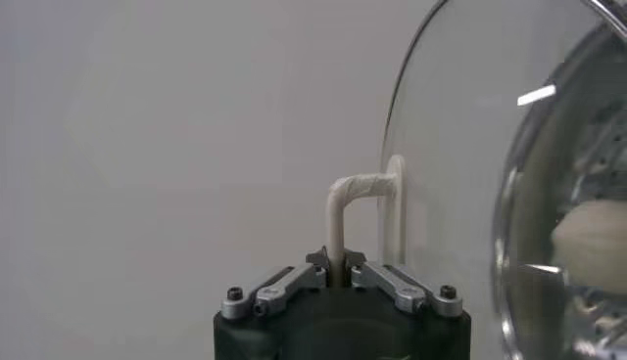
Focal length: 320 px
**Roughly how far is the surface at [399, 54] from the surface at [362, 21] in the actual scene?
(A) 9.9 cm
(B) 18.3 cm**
A

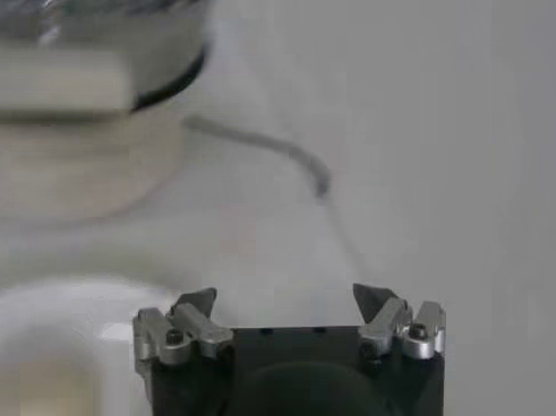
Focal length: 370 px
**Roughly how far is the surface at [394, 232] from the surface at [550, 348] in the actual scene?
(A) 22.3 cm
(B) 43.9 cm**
A

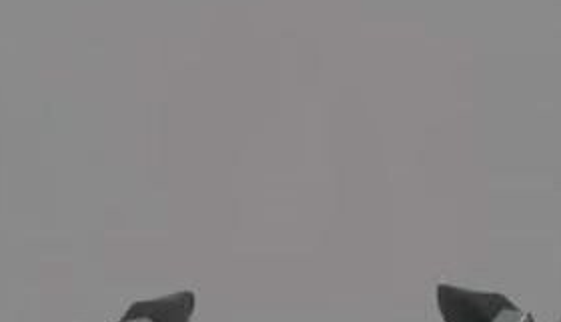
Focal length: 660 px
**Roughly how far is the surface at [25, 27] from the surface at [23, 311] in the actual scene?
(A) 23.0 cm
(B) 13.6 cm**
A

